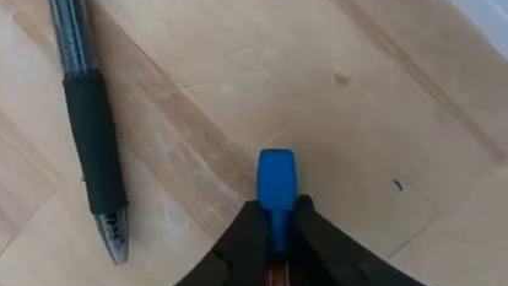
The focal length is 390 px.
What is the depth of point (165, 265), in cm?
10.9
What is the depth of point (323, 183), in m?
0.096
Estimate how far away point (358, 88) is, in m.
0.091
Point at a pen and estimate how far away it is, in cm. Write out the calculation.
Position in the image: (70, 28)
Edges: (65, 97), (104, 90)
Size in pixels = √((104 - 65)² + (97 - 90)²) = 40 px
Real size ≈ 1.0 cm
Depth = focal length · real size / size in pixels = 390 · 1.0 / 40 = 9.8 cm
